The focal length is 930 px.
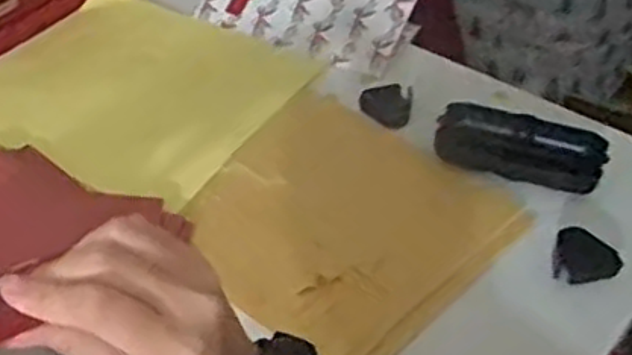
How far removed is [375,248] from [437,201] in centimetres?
6.8

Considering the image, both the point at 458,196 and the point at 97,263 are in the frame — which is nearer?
the point at 97,263

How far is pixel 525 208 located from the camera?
60.9 cm

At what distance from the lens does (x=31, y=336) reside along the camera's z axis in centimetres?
35.2

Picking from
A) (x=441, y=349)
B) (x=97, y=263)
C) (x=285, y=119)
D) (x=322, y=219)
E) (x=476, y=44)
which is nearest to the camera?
(x=97, y=263)

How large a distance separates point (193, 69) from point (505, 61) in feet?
2.67

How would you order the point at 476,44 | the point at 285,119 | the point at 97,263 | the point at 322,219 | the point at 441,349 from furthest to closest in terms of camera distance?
the point at 476,44
the point at 285,119
the point at 322,219
the point at 441,349
the point at 97,263

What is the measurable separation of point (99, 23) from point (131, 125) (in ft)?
0.47

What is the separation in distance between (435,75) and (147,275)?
1.392 feet

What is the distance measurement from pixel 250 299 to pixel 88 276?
0.679 ft

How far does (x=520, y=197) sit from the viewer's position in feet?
2.02

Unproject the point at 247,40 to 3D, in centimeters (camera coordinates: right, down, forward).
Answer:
(-5.7, -11.3, 76.8)

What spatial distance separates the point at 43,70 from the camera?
2.326 ft

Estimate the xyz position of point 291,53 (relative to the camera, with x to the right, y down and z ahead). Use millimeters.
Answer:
(-20, -100, 755)

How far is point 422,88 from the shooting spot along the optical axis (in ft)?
2.35

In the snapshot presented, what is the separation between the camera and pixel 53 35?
75.0cm

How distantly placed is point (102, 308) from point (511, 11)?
1298 millimetres

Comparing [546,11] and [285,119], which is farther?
[546,11]

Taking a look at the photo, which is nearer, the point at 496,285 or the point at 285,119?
the point at 496,285

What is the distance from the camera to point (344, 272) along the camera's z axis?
553 mm

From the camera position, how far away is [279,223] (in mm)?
596

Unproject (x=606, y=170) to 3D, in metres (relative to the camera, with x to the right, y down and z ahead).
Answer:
(0.193, -0.004, 0.628)

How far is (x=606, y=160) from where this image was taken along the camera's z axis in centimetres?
63.4
